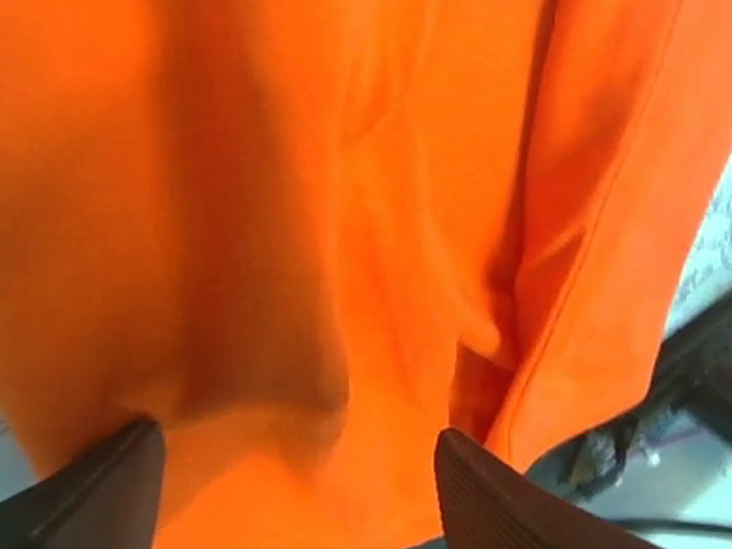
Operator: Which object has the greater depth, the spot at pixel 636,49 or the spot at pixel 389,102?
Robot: The spot at pixel 636,49
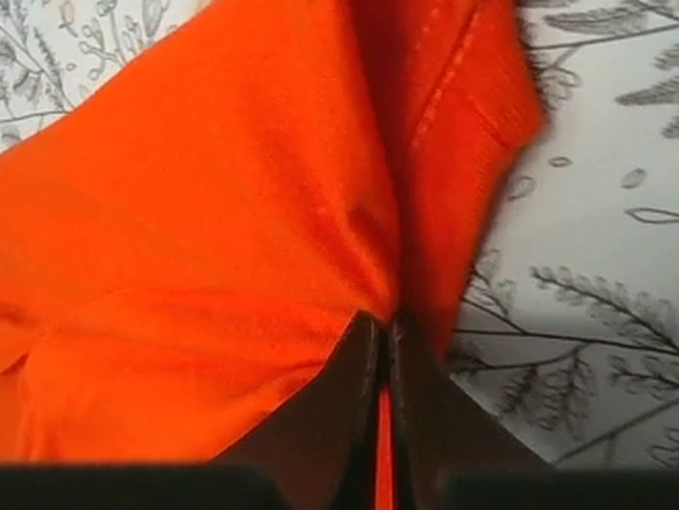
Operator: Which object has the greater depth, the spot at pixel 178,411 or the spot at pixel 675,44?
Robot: The spot at pixel 178,411
